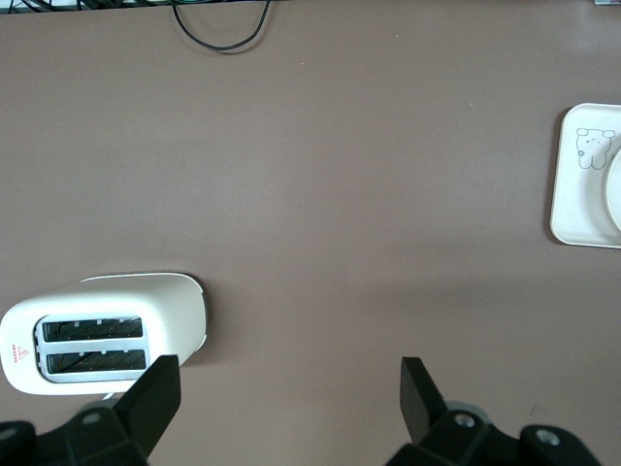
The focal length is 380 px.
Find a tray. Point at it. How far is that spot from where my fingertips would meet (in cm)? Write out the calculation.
Where the fingertips would meet: at (289, 379), depth ~ 16.4 cm
Tray: at (587, 188), depth ~ 59.6 cm
Ahead = object depth - fingertip depth = 59.6 - 16.4 = 43.2 cm
Right of the fingertips ~ 44.9 cm
Down from the fingertips ~ -14.0 cm
Straight-line distance = sqrt(ahead**2 + right**2 + down**2) = sqrt(43.2**2 + 44.9**2 + (-14.0)**2) = 63.9 cm
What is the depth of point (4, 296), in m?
0.633
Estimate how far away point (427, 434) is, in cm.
10.1
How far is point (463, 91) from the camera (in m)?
0.598
